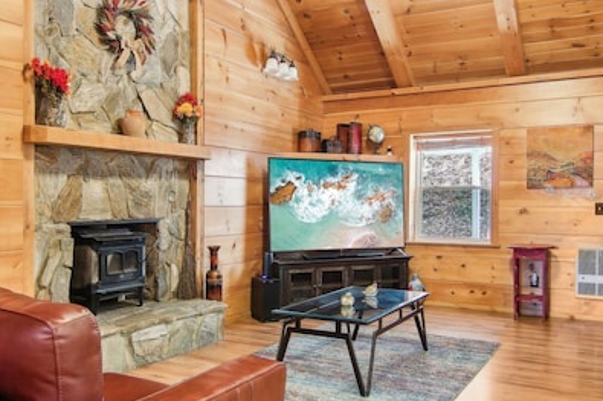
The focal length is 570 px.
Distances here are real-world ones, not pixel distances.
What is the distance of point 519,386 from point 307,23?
4.32 meters

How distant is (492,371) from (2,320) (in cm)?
330

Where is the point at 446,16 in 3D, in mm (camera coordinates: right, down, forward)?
(1431, -1821, 5660)

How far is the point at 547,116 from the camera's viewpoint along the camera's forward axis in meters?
5.71

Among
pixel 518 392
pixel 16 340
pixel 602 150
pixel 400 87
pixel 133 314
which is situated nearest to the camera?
pixel 16 340

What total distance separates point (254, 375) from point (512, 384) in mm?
2447

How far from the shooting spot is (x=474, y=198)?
6145 millimetres

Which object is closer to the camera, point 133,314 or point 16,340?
point 16,340

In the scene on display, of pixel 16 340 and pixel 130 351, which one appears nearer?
pixel 16 340

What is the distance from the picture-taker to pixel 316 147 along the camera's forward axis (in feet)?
20.4

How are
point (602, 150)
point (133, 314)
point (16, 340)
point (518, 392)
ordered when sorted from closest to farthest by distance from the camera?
point (16, 340) < point (518, 392) < point (133, 314) < point (602, 150)

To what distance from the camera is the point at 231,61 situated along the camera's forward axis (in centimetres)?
533

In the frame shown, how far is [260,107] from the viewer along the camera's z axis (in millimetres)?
5745

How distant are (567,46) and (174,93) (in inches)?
148

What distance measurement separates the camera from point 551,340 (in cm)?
468

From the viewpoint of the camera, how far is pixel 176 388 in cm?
151

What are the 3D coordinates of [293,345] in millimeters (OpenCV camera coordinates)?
(-58, 1122, 4428)

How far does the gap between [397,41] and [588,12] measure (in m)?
1.77

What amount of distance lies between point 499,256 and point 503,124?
137 cm

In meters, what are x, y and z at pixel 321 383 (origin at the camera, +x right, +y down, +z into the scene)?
(0.12, 1.13, 3.52)

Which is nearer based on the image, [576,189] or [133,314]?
[133,314]

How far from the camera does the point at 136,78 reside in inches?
171

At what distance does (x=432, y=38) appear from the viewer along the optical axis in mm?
5941
